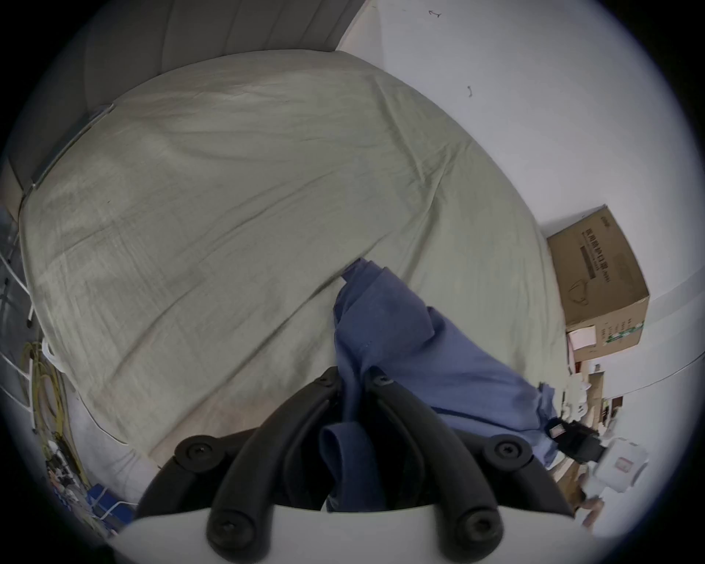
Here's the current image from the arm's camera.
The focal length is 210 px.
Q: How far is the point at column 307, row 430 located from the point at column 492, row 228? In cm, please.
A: My estimate is 43.7 cm.
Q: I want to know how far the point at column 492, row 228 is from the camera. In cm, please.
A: 34.5 cm.
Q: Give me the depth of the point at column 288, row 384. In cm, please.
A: Roughly 11.2 cm.
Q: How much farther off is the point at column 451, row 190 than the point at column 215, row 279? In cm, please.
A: Estimated 19.1 cm.
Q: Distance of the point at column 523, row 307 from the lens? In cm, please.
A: Somewhere near 31.9 cm.
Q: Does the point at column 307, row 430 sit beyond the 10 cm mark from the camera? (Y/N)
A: N.
